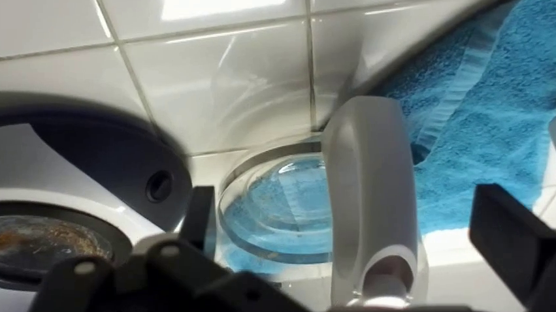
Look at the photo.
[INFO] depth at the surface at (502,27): 264 mm.
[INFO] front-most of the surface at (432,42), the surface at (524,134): The surface at (432,42).
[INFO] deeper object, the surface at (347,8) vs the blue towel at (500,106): The blue towel at (500,106).
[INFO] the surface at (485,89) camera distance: 317 mm.
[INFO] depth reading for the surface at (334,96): 326 mm.
